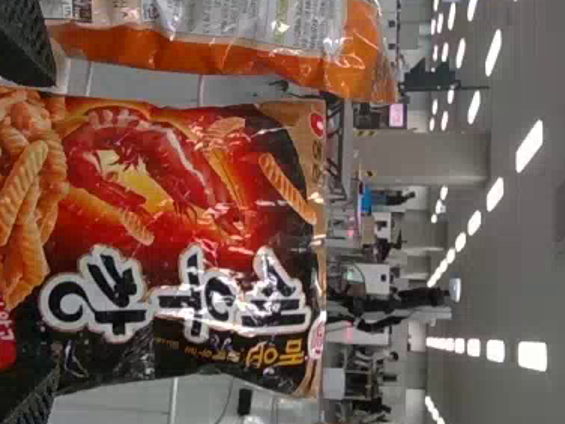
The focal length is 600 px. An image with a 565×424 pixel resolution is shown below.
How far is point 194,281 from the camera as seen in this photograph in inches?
11.12

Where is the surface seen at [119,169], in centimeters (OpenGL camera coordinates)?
(-7.7, 2.0, -27.9)

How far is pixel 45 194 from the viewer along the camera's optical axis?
0.27 m

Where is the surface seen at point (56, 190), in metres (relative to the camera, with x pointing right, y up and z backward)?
(-0.103, 0.010, -0.271)

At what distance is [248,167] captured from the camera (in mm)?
307

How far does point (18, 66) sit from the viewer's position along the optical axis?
0.16m

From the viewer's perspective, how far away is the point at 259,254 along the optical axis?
30.1 cm

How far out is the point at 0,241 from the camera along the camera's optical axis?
26.2cm

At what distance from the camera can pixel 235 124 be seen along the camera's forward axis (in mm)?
312

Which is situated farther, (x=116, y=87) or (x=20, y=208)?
(x=116, y=87)

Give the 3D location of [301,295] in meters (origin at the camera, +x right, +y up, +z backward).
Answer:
(0.010, -0.044, -0.314)

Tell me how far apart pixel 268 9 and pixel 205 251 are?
132mm

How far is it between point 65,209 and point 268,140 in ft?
0.36

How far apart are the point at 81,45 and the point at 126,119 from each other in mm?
52

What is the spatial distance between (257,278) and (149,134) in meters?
0.09

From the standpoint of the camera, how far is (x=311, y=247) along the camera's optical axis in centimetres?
32.0

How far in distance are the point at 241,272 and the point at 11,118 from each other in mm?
131

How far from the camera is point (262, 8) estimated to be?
31.3 cm

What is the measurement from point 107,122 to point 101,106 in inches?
0.43

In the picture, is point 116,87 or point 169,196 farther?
point 116,87
